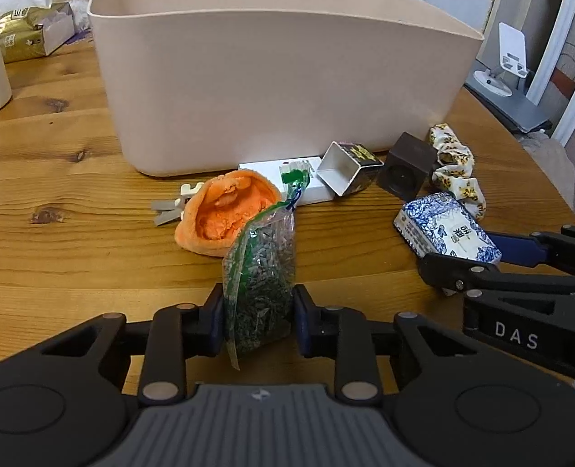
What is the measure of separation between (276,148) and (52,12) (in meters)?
0.44

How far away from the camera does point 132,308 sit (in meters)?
0.16

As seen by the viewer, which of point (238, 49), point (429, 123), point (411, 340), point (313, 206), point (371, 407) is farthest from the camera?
point (429, 123)

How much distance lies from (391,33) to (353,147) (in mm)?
79

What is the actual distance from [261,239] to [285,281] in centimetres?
2.0

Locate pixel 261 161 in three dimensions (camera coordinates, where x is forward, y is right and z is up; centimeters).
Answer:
(22.4, -1.7, 4.8)

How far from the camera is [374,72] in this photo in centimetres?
18.8

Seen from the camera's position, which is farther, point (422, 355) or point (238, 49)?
point (238, 49)

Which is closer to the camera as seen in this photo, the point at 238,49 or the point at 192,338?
the point at 192,338

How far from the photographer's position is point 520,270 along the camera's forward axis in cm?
21.5

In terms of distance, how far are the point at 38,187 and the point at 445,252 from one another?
27.8 cm

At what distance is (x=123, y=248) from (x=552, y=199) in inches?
15.78

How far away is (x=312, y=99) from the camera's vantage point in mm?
193

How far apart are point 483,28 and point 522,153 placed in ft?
1.98

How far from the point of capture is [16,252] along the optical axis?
163 mm

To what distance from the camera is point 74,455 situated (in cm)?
3.8

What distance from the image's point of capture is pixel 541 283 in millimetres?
115

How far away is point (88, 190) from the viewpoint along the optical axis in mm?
204

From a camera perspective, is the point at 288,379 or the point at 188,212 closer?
the point at 288,379

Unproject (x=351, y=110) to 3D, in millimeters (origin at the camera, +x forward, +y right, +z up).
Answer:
(209, 43, 80)

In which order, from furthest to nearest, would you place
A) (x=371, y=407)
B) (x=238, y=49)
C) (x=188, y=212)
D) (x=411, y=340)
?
(x=188, y=212)
(x=238, y=49)
(x=411, y=340)
(x=371, y=407)

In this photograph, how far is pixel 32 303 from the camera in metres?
0.15

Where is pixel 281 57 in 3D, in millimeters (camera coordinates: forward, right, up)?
(162, -2, 92)
